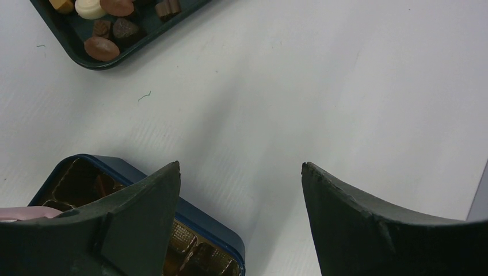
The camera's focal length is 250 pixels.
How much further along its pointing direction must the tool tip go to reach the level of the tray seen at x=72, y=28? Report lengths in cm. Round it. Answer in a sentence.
The forward offset of the tray seen at x=72, y=28 from the gripper's fingertips along the approach axis is 19 centimetres.
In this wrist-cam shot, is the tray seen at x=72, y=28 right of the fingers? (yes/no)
No
